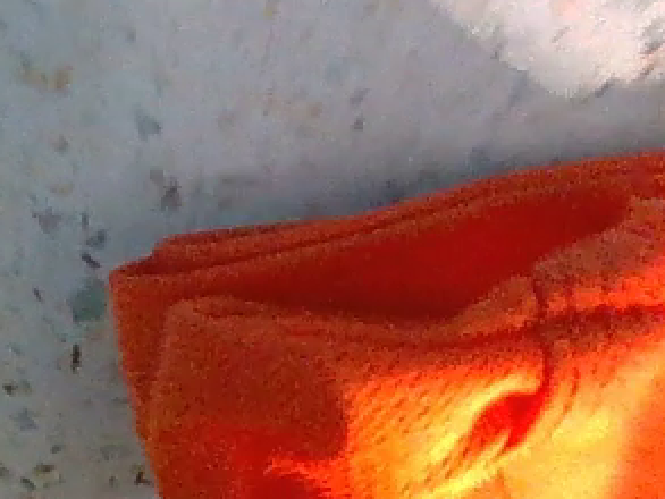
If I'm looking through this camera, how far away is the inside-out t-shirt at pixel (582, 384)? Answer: Around 96 millimetres.
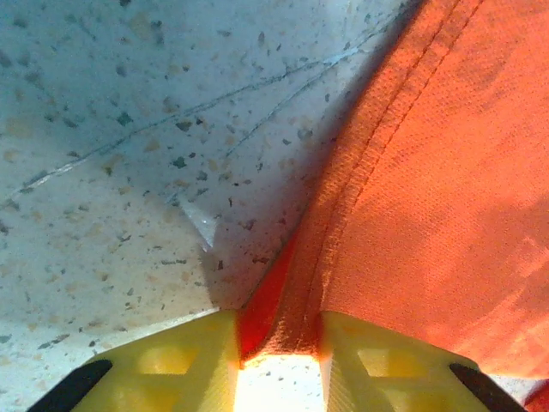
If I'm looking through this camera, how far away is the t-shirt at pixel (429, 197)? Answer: Around 106 millimetres.
